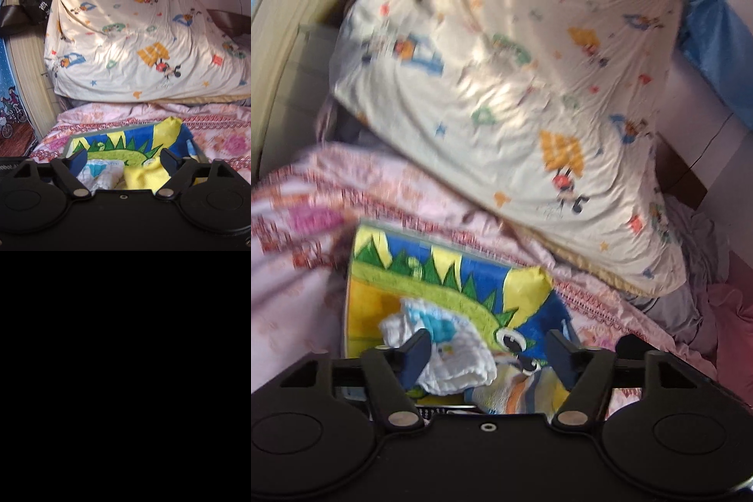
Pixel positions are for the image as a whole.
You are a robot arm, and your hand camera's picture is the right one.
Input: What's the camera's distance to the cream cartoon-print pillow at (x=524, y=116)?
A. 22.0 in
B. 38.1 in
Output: A
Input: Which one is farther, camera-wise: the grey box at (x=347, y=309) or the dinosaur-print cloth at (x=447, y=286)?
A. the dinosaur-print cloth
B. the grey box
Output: A
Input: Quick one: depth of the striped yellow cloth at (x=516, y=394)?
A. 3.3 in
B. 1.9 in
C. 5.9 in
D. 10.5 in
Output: D
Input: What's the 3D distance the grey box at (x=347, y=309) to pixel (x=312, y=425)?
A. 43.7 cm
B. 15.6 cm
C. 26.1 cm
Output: C
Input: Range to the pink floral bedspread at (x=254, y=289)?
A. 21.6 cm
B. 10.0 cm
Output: A
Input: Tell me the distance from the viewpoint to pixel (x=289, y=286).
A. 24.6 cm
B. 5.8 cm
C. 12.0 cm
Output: A
